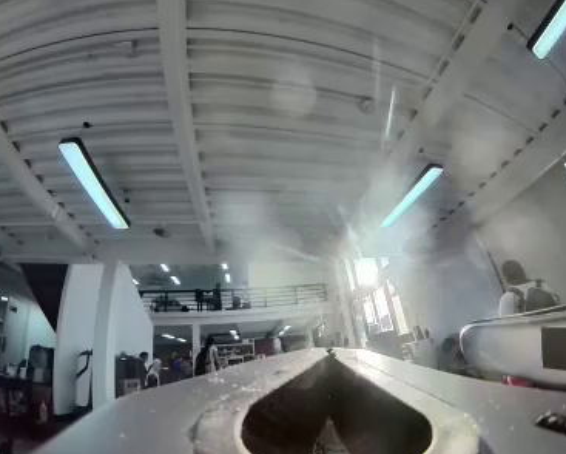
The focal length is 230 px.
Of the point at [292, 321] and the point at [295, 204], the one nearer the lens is the point at [295, 204].
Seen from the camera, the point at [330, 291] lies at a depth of four hundred twenty-seven centimetres.
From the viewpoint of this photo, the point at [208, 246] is three hundred twenty-six centimetres away.
